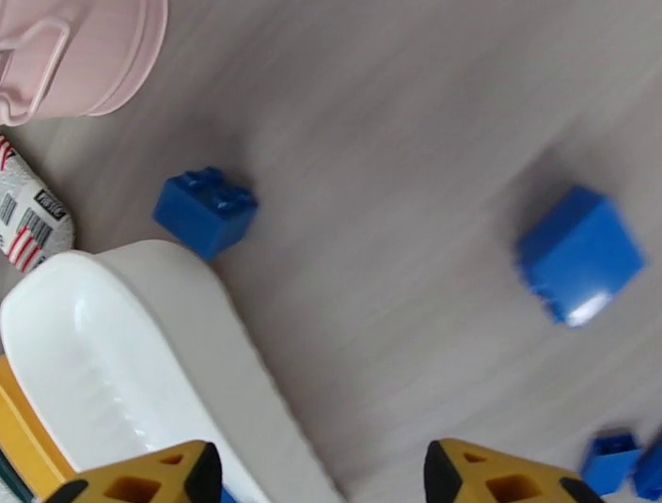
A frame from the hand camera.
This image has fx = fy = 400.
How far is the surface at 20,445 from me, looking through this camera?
approximately 28.6 centimetres

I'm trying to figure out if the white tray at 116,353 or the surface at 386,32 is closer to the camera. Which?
the surface at 386,32

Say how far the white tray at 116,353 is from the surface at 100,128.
approximately 14.1 centimetres

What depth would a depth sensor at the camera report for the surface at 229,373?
approximately 15.5 centimetres

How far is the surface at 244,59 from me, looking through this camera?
approximately 15.3 centimetres

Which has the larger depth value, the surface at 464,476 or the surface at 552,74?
the surface at 552,74

